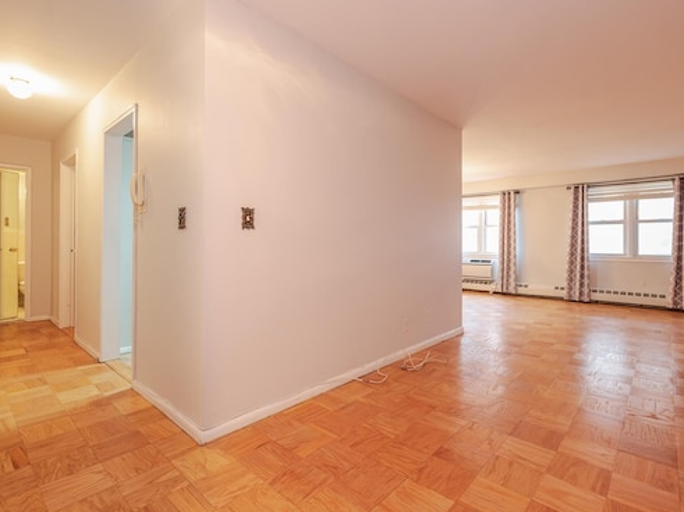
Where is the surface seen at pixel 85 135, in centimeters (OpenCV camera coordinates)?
(-254, -120, 360)

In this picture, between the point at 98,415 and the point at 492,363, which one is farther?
the point at 492,363

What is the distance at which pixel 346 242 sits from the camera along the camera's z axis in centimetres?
279

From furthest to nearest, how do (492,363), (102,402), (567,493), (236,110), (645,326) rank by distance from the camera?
(645,326)
(492,363)
(102,402)
(236,110)
(567,493)

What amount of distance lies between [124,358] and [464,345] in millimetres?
3248

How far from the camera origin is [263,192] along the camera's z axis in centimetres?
221

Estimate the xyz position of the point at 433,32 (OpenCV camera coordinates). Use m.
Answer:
(0.60, -1.47, 2.36)

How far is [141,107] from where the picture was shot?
2.55m

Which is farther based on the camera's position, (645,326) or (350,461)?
(645,326)

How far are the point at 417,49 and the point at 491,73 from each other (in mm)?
756

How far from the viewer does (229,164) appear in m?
2.03

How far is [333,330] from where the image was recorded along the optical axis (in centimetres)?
271

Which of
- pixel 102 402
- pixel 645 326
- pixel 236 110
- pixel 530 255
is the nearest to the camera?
pixel 236 110

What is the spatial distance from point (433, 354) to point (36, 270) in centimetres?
506

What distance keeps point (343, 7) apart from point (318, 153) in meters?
0.88

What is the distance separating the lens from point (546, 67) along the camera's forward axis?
283cm

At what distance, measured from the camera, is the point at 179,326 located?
2173mm

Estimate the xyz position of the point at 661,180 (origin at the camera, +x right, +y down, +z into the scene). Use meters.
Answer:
(5.25, -1.26, 6.02)

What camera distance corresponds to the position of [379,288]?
312 cm

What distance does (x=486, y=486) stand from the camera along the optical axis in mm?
1635

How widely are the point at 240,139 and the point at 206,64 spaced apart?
1.35 ft

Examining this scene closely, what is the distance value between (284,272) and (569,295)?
6.45 metres

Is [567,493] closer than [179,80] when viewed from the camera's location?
Yes
